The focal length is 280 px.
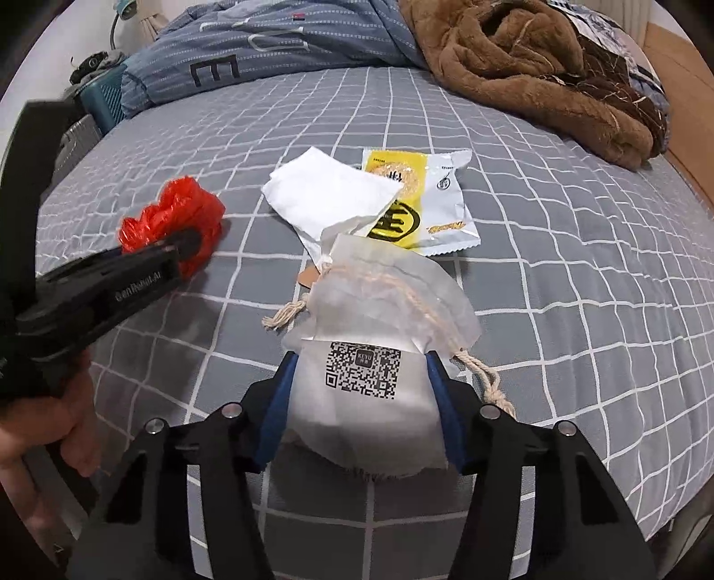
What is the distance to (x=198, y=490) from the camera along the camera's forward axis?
0.302ft

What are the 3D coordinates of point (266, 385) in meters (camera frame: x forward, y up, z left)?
(0.089, -0.033, 0.034)

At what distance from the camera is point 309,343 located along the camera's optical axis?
4.14 inches

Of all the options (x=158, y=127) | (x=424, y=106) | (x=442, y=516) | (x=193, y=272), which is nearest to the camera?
(x=442, y=516)

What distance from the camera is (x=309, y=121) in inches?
12.26

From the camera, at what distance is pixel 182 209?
0.14 meters

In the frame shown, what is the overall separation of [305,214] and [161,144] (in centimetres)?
41.0

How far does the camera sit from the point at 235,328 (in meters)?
0.15

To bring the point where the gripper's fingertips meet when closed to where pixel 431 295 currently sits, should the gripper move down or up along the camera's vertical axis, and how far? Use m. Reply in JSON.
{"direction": "up", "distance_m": 0.035}

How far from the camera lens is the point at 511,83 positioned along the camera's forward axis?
327 millimetres

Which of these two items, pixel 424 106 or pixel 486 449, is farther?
pixel 424 106

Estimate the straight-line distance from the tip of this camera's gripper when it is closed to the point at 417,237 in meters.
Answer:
0.09

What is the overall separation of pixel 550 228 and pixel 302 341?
0.21 metres

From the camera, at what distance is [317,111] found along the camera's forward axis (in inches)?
13.30

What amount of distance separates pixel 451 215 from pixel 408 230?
0.03m

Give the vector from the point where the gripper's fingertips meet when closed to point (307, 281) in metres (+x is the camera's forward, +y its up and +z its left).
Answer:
(0.034, 0.042, 0.035)

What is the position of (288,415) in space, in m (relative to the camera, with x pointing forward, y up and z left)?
(0.093, -0.046, 0.028)

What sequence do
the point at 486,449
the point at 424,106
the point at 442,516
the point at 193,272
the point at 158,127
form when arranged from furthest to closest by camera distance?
the point at 158,127
the point at 424,106
the point at 193,272
the point at 442,516
the point at 486,449

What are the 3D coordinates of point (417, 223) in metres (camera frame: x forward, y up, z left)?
(0.173, 0.044, -0.035)

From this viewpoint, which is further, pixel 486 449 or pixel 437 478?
pixel 437 478

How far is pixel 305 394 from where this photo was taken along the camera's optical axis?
94 millimetres

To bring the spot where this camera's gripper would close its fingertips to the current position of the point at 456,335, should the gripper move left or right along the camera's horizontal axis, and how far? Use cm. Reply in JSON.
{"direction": "right", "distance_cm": 4.4}

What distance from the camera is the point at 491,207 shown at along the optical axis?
0.660 feet

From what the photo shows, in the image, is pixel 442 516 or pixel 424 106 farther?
pixel 424 106

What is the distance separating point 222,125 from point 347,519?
493 mm

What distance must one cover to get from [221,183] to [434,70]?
19.13 inches

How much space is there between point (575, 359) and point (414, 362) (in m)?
0.12
